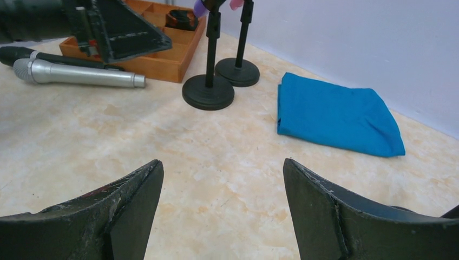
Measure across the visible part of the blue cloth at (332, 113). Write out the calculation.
Physical size ≈ 23.9 cm
Edges: (278, 103), (398, 127)
Size in the image = √((398 − 278)² + (127 − 103)²) = 122 px
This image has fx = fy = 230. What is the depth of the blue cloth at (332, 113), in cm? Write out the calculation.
Distance = focal length × physical size ÷ size in the image = 230 × 23.9 ÷ 122 = 45.1 cm
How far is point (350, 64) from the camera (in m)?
0.610
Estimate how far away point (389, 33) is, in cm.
52.7
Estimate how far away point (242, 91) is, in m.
0.537
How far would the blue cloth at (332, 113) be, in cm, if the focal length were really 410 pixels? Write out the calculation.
Distance = focal length × physical size ÷ size in the image = 410 × 23.9 ÷ 122 = 80.3 cm
